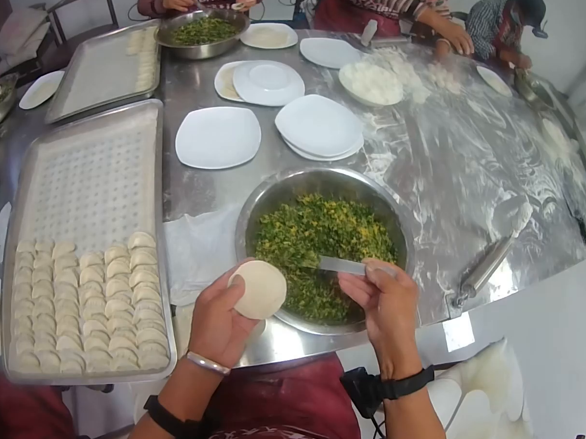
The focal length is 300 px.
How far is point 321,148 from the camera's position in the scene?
631mm

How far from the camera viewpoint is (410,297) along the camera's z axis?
341mm

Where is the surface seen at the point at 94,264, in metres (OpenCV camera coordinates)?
(-0.359, 0.075, 0.450)

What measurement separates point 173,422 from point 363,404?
0.231m

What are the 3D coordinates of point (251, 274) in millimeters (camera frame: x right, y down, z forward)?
(-53, 71, 376)

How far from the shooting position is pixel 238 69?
69.5cm

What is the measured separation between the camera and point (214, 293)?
13.21 inches

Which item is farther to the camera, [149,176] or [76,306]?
[149,176]

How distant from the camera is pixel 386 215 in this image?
51.7 centimetres

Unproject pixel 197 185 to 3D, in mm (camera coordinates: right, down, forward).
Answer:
(-186, -69, 567)

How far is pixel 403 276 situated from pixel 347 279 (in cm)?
7.6

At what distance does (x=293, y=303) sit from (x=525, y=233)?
2.200ft

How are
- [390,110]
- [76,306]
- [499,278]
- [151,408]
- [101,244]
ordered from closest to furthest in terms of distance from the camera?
1. [151,408]
2. [76,306]
3. [101,244]
4. [499,278]
5. [390,110]

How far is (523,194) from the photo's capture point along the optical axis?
709 millimetres

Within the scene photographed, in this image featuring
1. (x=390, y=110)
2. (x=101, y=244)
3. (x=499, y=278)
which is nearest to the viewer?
(x=101, y=244)

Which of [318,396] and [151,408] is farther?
[318,396]

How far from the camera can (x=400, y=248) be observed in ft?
1.589

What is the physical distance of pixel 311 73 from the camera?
0.794 m

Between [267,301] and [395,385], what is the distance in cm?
19.3

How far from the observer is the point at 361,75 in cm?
72.2

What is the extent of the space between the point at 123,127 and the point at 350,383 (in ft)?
2.279

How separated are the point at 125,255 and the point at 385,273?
43.2 cm

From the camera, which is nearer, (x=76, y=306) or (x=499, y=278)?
(x=76, y=306)
